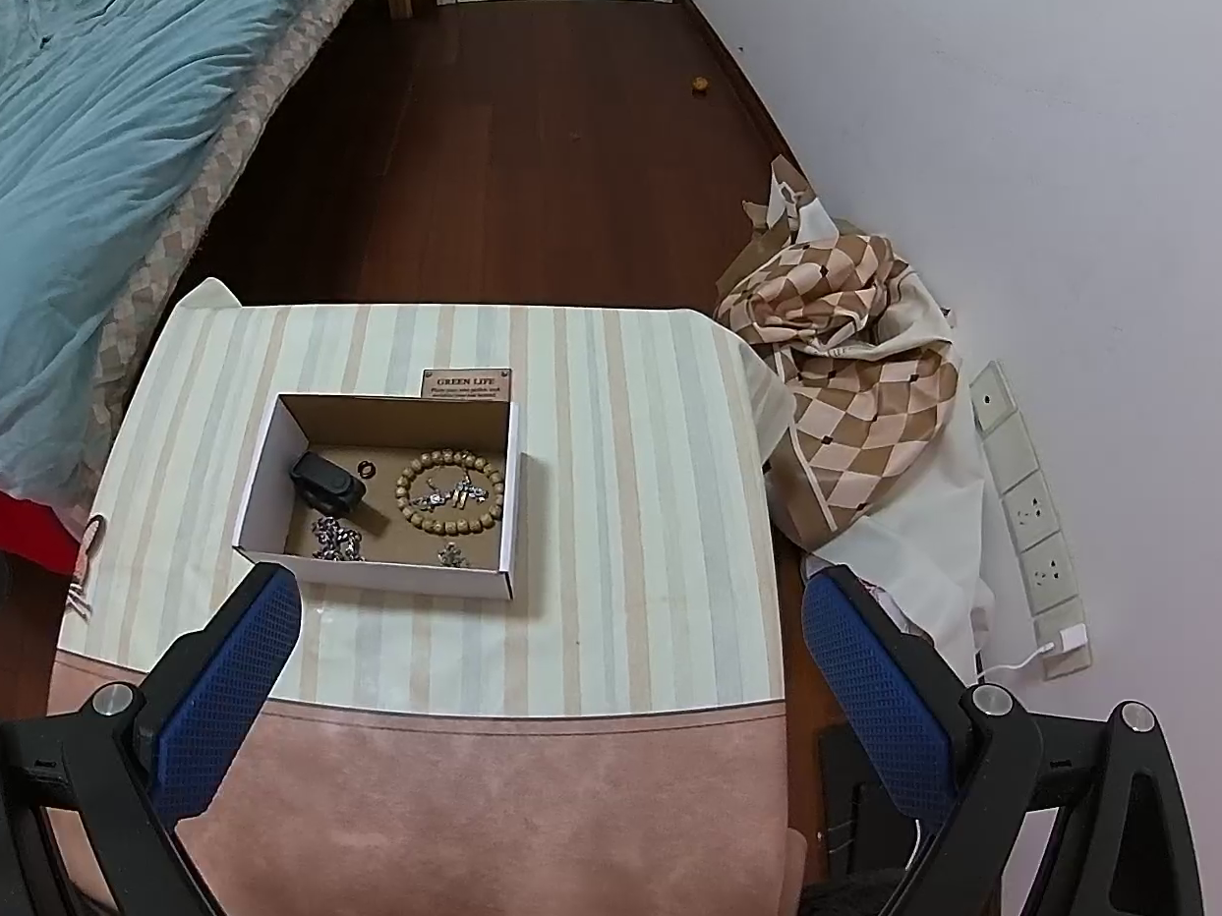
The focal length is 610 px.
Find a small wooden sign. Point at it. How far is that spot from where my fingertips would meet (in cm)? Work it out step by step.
Where the fingertips would meet: at (555, 562), depth ~ 12.9 cm
Small wooden sign: at (467, 381), depth ~ 50.0 cm
Ahead = object depth - fingertip depth = 50.0 - 12.9 = 37.1 cm
Right of the fingertips ~ -7.0 cm
Down from the fingertips ~ -4.8 cm
Total distance = sqrt(ahead**2 + right**2 + down**2) = sqrt(37.1**2 + (-7.0)**2 + (-4.8)**2) = 38.1 cm
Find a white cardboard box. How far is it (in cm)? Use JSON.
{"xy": [378, 576], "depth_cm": 36.7}
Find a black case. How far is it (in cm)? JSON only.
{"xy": [329, 486], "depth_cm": 38.8}
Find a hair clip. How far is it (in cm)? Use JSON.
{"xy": [86, 564], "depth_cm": 39.5}
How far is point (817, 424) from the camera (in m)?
0.781
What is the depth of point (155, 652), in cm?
36.3
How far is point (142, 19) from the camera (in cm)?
85.9
